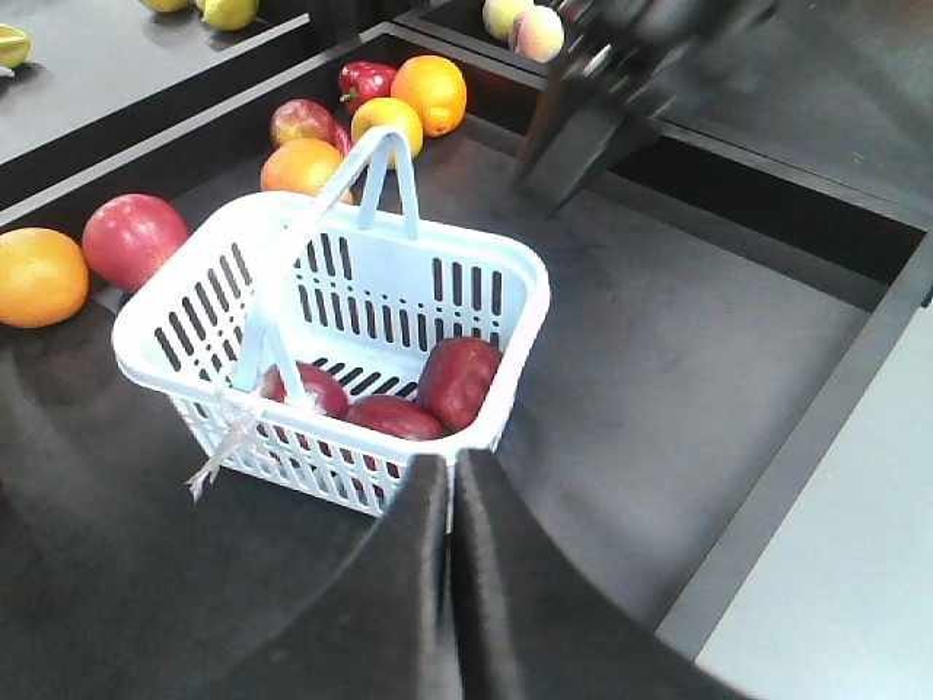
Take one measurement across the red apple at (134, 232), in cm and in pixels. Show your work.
Actual span ≈ 9.3 cm
Endpoints: (96, 272), (165, 201)
Span in pixels = √((165 − 96)² + (272 − 201)²) = 99 px
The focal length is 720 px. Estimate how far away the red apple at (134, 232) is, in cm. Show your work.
Distance from the camera = focal length × actual span / span in pixels = 720 × 9.3 / 99 = 67.6 cm
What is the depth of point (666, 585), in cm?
50.0
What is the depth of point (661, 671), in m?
0.061
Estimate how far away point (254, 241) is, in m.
0.588
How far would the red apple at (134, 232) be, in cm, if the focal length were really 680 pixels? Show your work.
Distance from the camera = focal length × actual span / span in pixels = 680 × 9.3 / 99 = 63.9 cm
